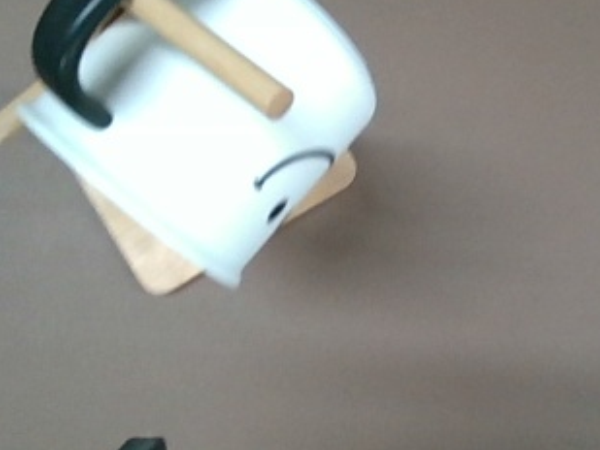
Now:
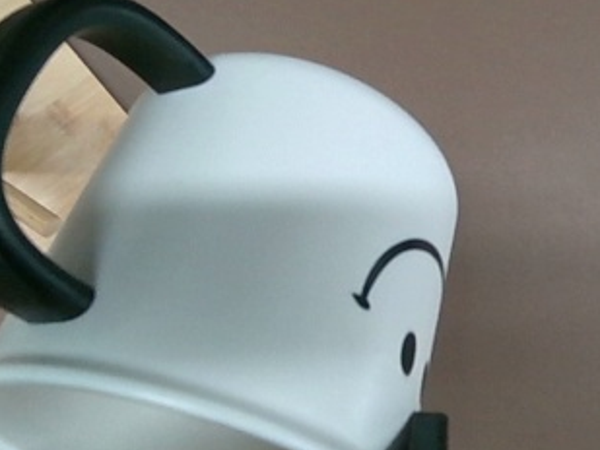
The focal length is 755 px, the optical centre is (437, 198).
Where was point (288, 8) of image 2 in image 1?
[479, 52]
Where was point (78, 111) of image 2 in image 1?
hidden
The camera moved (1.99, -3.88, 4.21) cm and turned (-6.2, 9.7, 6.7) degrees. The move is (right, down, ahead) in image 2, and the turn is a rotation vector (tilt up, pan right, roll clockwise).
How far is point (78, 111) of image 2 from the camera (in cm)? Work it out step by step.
In image 1: hidden, so can't triangulate
Estimated depth ≈ 44.5 cm
